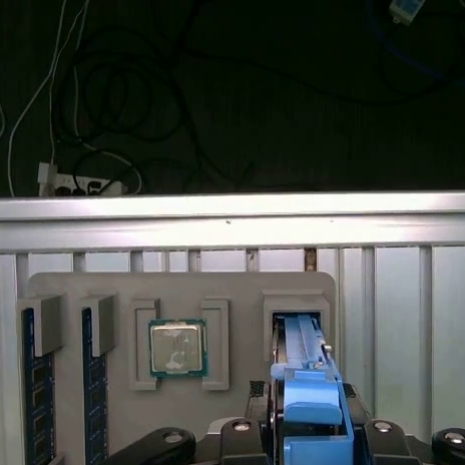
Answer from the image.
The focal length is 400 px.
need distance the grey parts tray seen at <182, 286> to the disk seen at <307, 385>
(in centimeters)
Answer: approximately 15.5 cm
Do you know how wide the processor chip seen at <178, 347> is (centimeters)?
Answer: approximately 3.7 cm
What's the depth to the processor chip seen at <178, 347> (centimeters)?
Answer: approximately 25.3 cm
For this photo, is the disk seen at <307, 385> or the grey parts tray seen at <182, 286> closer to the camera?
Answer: the disk
